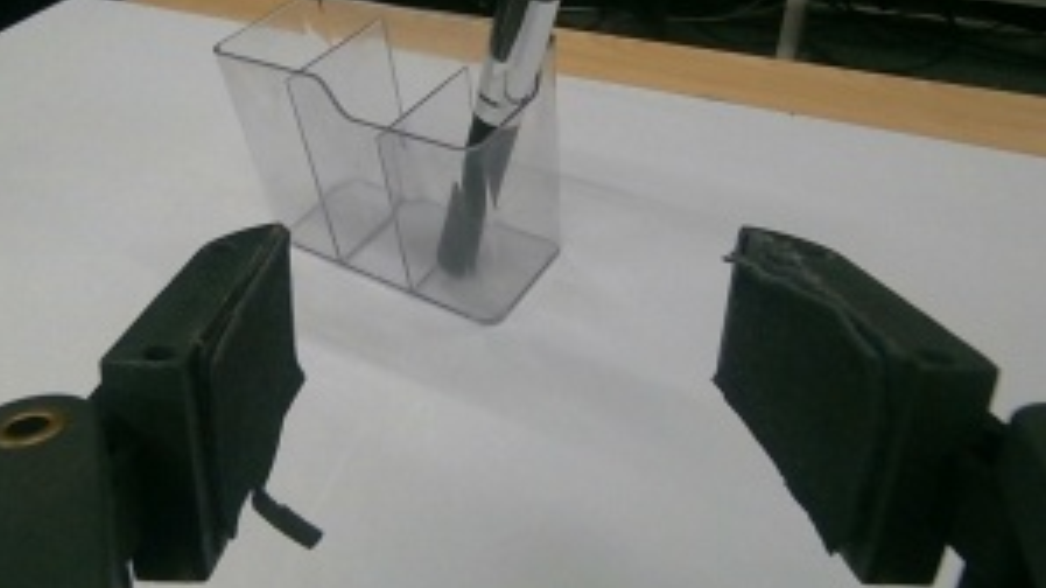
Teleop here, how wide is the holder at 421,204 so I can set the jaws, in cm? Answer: 13.2
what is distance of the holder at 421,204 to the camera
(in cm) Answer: 28.3
